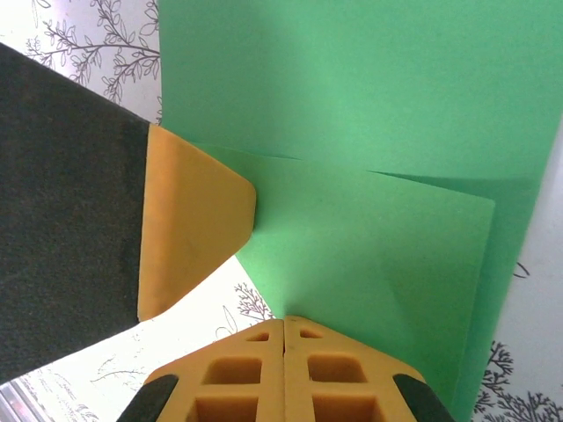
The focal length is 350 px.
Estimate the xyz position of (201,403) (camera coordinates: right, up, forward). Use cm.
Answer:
(-1.4, -3.3, 5.9)

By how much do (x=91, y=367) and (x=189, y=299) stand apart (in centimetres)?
9.8

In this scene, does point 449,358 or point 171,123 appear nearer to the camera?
point 449,358

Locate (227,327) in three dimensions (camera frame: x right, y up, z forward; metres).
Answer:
(-0.018, -0.039, 0.114)

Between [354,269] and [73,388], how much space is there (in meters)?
0.19

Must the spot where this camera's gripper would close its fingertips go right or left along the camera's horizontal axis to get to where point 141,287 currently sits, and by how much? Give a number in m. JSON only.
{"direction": "left", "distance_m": 0.026}

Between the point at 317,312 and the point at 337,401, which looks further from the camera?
the point at 317,312

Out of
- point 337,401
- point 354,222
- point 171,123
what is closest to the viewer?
point 337,401

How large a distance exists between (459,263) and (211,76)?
7.6 centimetres

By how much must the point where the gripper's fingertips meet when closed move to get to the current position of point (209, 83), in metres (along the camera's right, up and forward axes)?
(-0.020, 0.069, 0.001)

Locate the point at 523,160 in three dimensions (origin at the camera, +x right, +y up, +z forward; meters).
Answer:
(0.044, 0.009, 0.062)

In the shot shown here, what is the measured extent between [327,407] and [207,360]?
0.03 meters

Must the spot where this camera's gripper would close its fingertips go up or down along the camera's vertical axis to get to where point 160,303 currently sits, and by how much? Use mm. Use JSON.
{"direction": "up", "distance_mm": 17}

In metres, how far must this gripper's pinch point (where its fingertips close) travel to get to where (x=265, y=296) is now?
0.01

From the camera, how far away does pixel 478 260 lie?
67mm

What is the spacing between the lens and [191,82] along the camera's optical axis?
0.320ft

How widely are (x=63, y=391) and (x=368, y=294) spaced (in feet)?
0.69

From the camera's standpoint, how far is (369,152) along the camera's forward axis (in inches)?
2.99

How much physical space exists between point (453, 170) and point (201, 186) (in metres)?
0.05

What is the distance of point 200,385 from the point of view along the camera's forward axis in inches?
2.41

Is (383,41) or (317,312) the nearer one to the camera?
(383,41)

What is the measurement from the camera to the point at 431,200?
2.75 inches

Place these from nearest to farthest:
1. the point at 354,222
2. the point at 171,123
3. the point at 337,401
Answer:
1. the point at 337,401
2. the point at 354,222
3. the point at 171,123

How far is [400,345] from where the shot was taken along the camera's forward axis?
0.257ft

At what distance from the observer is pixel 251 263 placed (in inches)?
3.96

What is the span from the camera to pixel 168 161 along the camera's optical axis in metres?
0.06

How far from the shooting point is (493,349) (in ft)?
0.24
